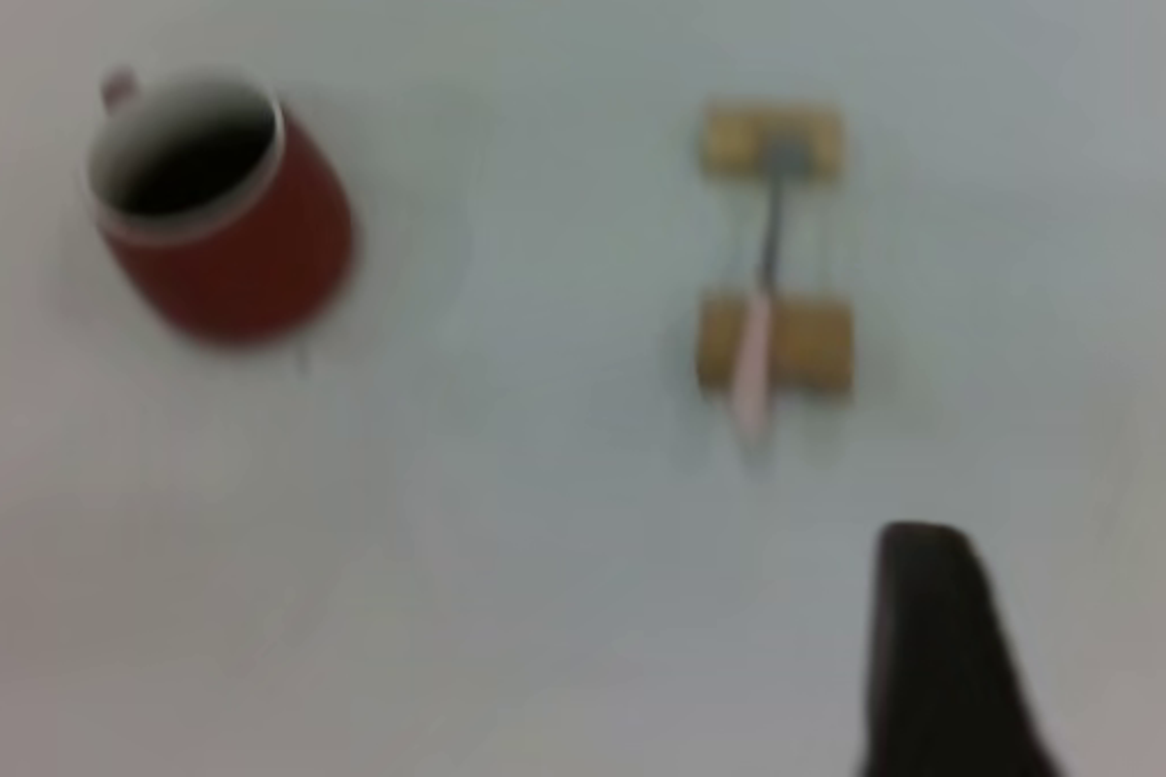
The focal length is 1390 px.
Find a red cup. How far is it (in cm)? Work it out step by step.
Location: (243, 262)
Edges: (117, 261), (305, 131)
Size in the image = √((305 - 117)² + (261 - 131)²) = 229 px
Real size ≈ 8.9 cm
Depth = focal length · real size / size in the image = 1390 · 8.9 / 229 = 54.0 cm
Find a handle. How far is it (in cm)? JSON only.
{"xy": [752, 354], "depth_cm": 53.4}
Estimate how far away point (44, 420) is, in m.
0.584
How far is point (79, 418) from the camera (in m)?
0.584
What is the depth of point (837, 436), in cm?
55.5
